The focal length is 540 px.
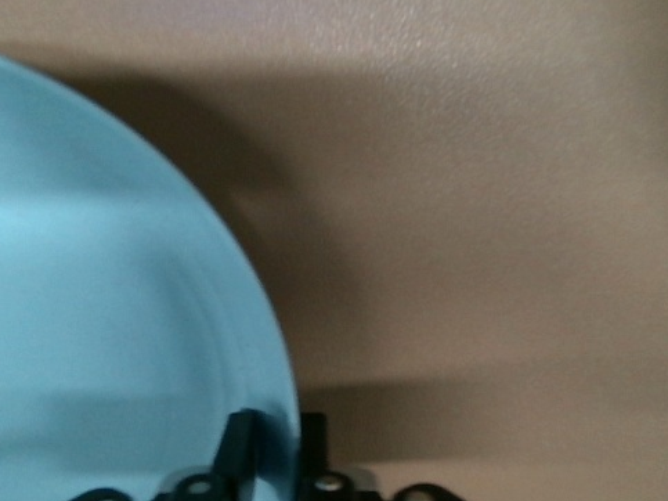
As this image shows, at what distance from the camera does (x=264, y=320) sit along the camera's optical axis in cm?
13.6

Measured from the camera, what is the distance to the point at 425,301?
0.155 metres

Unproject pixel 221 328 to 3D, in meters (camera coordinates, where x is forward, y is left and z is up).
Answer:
(0.145, 0.031, -0.021)

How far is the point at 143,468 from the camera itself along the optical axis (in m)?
0.159

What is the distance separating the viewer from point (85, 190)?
136 mm

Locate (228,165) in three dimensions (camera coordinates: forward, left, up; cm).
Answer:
(14.2, 2.8, 2.3)

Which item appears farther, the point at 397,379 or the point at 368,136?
the point at 397,379

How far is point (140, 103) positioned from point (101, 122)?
0.022 m

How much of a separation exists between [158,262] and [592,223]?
0.120 metres

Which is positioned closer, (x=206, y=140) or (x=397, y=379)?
(x=206, y=140)

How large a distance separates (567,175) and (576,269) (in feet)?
0.090

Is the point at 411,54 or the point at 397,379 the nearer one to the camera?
the point at 411,54

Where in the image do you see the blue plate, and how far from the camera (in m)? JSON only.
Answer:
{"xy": [33, 325], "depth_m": 0.147}

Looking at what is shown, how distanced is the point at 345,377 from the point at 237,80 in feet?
0.295

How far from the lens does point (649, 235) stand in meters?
0.153

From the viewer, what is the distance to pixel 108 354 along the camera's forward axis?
0.150m

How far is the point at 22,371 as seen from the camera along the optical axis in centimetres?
15.0

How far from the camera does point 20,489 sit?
6.25 inches
